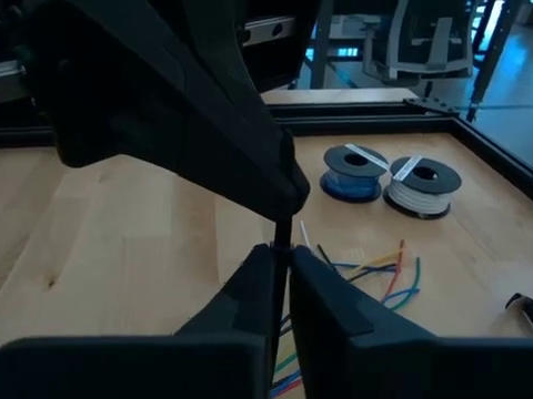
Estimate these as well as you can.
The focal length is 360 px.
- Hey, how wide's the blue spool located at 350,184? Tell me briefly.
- About 2.1 inches.
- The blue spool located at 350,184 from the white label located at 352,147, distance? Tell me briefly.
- ~2.0 inches
